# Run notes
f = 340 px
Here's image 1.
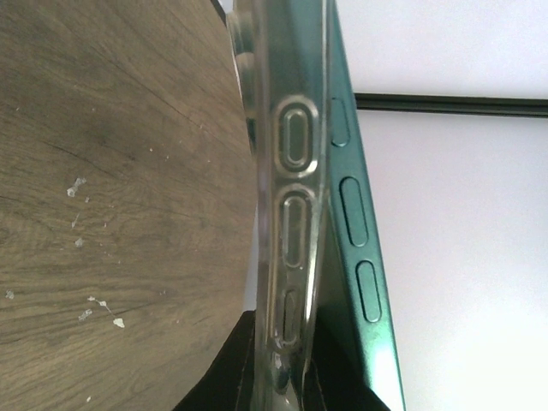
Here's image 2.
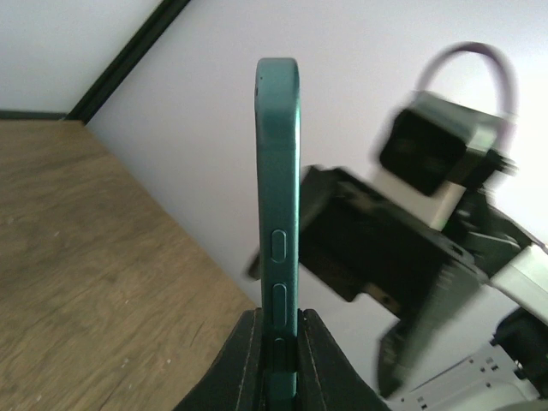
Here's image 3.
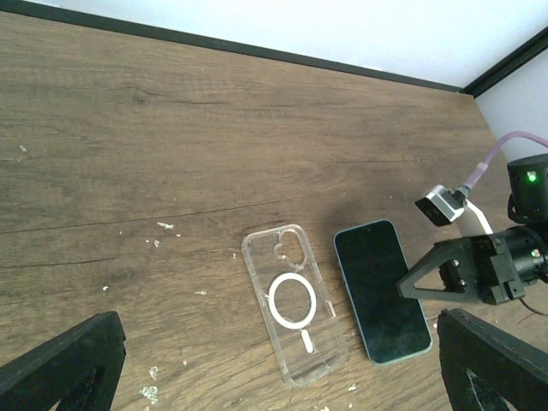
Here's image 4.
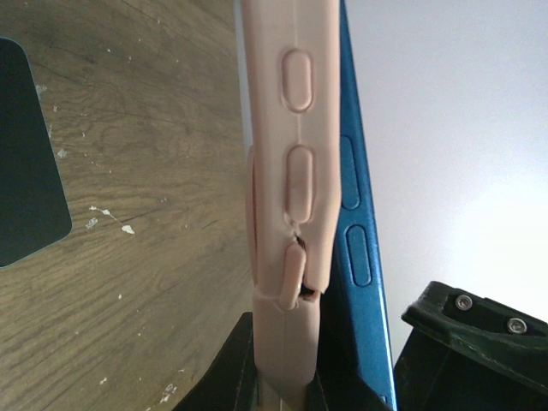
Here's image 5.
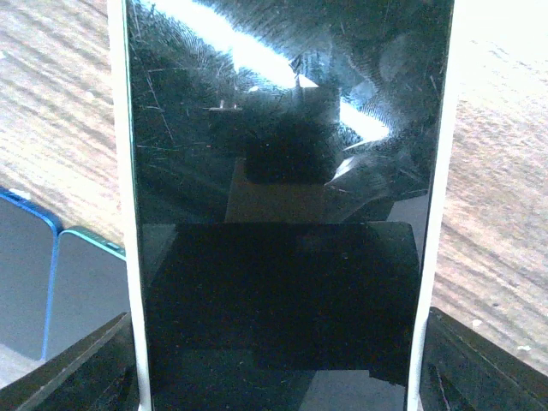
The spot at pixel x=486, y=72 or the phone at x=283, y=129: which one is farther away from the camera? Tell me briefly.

the spot at pixel x=486, y=72

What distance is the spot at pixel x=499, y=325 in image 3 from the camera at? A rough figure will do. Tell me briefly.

Roughly 484 mm from the viewpoint.

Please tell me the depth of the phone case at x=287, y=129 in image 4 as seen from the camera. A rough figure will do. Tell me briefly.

51 mm, roughly.

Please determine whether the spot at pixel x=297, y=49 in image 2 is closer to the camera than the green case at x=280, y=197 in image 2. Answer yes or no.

No

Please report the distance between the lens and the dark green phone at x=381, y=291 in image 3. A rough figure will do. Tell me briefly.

Looks like 361 mm.

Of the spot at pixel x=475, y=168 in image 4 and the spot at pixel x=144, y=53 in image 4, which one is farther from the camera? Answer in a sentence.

The spot at pixel x=475, y=168 in image 4 is the more distant one.

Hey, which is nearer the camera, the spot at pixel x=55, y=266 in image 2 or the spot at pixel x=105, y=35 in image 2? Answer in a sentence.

The spot at pixel x=55, y=266 in image 2 is the nearer one.

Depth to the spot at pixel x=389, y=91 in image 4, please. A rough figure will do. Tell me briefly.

709 mm from the camera.

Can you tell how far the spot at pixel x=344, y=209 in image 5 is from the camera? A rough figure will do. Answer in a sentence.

The spot at pixel x=344, y=209 in image 5 sits about 75 mm away.

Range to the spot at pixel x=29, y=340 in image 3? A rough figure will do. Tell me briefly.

236 mm, roughly.

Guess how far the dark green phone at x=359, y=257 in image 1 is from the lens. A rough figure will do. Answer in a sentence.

The camera is 71 mm from the dark green phone at x=359, y=257 in image 1.

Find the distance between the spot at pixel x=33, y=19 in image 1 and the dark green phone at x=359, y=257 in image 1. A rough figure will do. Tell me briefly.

Around 272 mm, point to point.

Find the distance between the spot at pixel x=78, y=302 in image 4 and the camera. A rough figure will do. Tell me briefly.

About 291 mm.

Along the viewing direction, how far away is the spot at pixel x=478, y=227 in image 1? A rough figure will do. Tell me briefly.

Roughly 694 mm.

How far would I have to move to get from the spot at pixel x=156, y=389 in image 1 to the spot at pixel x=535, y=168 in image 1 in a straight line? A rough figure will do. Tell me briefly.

793 mm

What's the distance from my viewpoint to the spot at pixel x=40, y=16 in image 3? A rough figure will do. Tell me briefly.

353 mm or so.

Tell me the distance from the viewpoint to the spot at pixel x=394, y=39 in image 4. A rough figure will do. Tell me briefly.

689 mm from the camera.

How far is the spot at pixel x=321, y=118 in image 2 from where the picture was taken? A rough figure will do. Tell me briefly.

About 679 mm.

